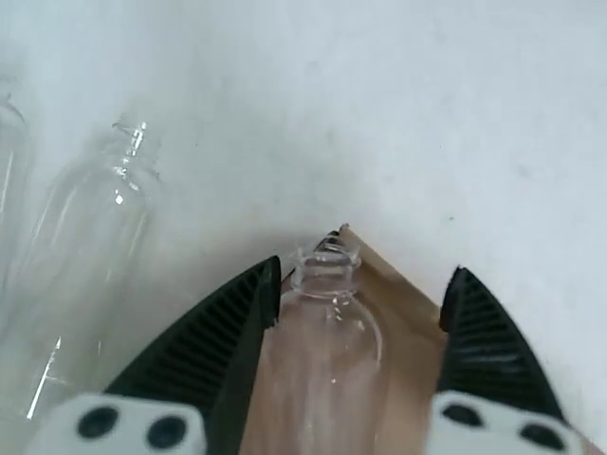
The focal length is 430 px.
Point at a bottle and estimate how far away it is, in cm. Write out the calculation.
Position in the image: (72, 277)
Edge pixels: (18, 419), (131, 126)
Span in pixels = √((131 − 18)² + (419 − 126)²) = 314 px
Actual span ≈ 13.0 cm
Distance = focal length × actual span / span in pixels = 430 × 13.0 / 314 = 17.8 cm
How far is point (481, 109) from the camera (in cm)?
19.2
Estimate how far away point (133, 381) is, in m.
0.086
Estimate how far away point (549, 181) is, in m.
0.188
